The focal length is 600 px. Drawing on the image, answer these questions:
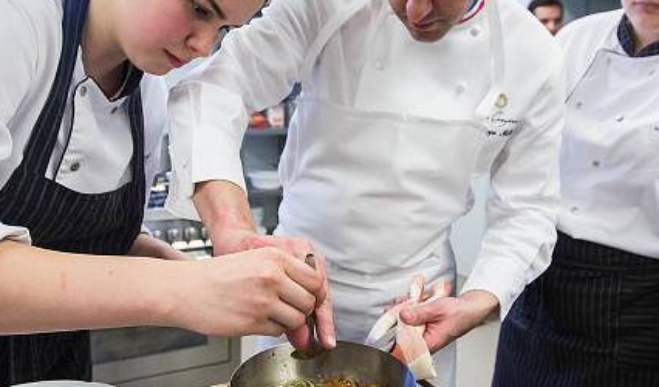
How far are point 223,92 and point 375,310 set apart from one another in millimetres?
551

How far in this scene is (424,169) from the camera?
122cm

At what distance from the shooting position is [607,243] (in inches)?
52.5

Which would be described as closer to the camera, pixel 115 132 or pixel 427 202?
pixel 115 132

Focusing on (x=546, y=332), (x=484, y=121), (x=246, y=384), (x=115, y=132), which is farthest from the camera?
(x=546, y=332)

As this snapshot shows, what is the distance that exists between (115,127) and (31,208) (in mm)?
188

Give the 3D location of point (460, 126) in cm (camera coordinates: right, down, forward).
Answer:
(27, -14, 122)

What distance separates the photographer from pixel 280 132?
9.78 feet

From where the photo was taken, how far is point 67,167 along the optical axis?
0.92 m

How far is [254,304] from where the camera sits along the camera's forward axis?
0.68 meters

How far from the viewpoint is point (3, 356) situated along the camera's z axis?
3.30 ft

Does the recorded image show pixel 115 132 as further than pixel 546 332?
No

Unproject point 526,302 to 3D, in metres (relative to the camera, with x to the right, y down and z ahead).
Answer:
(0.49, 0.27, 1.51)

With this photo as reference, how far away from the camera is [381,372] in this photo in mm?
853

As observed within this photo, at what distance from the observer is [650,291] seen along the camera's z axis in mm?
1294

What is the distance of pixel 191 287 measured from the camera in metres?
0.65

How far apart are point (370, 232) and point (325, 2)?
0.48 meters

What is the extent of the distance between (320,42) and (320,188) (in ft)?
1.00

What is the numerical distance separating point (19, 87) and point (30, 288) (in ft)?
1.00

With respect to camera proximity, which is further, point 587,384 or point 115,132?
point 587,384

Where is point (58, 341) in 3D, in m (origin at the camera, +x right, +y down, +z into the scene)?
(-0.49, 0.27, 1.10)

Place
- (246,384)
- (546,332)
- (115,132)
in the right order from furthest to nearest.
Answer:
(546,332) > (115,132) > (246,384)

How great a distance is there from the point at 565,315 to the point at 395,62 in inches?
27.7
